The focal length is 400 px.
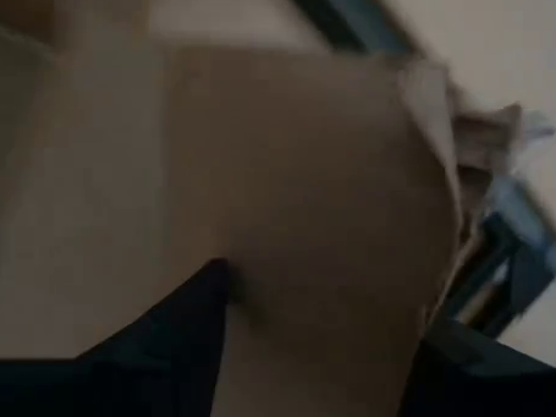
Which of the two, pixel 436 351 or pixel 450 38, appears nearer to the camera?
pixel 436 351

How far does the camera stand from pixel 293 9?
33.1cm

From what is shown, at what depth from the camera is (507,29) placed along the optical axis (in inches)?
15.18

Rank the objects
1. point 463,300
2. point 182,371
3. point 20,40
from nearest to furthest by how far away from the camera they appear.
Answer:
point 182,371 < point 20,40 < point 463,300

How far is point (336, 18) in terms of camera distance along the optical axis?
34.0 centimetres

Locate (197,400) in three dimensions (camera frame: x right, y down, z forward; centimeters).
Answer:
(-1.5, 3.6, 7.3)

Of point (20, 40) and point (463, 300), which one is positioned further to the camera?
point (463, 300)

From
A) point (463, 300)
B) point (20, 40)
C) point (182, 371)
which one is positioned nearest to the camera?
point (182, 371)

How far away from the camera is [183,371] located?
0.204ft

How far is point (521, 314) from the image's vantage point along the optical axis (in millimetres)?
417

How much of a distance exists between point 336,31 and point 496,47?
0.528 ft

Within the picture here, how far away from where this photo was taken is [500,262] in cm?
40.4

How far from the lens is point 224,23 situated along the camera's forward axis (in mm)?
316

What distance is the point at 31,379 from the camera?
34 mm

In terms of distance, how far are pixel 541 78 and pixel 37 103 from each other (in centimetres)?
45.3

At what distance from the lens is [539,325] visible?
429 mm

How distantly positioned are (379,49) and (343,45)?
0.033m

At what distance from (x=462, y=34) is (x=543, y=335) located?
12.53 inches

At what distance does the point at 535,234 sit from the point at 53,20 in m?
0.475

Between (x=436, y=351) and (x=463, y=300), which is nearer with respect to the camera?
(x=436, y=351)

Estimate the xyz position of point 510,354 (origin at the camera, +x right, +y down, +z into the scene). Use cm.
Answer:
(3.6, 2.3, 6.4)

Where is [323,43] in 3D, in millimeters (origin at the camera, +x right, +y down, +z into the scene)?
(37, -139, 340)
